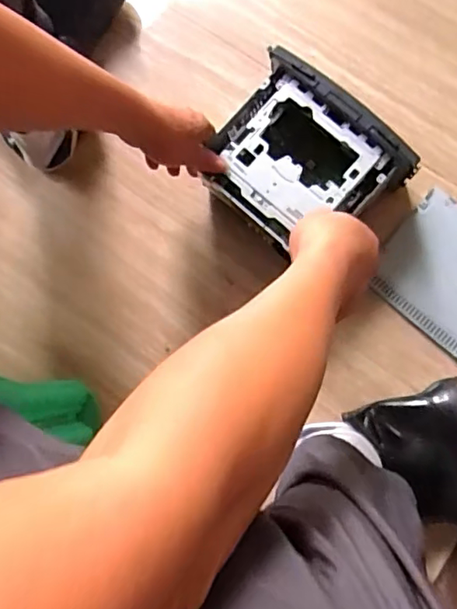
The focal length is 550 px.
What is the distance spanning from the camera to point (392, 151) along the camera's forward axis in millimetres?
586

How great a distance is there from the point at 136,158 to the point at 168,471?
0.57 meters

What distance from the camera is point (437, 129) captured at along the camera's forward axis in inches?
28.08

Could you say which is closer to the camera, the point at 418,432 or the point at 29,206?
the point at 418,432

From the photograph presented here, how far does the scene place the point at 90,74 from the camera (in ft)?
1.43

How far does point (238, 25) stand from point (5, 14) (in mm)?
452

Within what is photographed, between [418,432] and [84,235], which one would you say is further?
[84,235]

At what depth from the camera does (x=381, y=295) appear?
0.68 metres

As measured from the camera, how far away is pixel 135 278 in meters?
0.72

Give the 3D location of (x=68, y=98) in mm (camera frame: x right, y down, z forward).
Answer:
(-123, -161, 421)

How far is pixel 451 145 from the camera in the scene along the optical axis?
2.330 feet

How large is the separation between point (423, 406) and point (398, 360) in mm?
72

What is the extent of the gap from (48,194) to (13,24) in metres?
0.38

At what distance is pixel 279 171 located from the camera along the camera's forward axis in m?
0.61

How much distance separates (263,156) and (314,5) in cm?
30.0

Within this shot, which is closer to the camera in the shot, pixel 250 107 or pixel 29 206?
pixel 250 107

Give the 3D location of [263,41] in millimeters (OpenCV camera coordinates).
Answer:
(48, -358, 718)

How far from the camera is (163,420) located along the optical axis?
24.4cm

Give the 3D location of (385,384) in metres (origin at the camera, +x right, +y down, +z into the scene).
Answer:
(0.192, 0.093, 0.670)

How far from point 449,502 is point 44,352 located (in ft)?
1.68

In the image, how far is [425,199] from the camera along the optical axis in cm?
69.7
